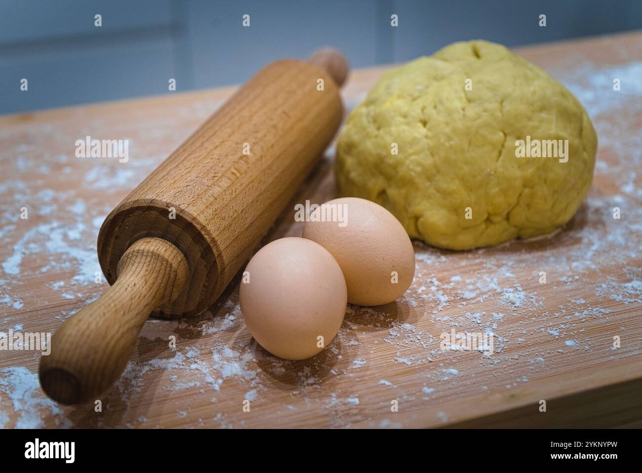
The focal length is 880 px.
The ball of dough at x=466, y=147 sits 0.487 m from the camera.
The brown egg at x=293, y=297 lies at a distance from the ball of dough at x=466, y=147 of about 0.154 m.
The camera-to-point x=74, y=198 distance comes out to 0.569 m.
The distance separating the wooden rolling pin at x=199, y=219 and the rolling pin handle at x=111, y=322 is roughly 0.069 m.
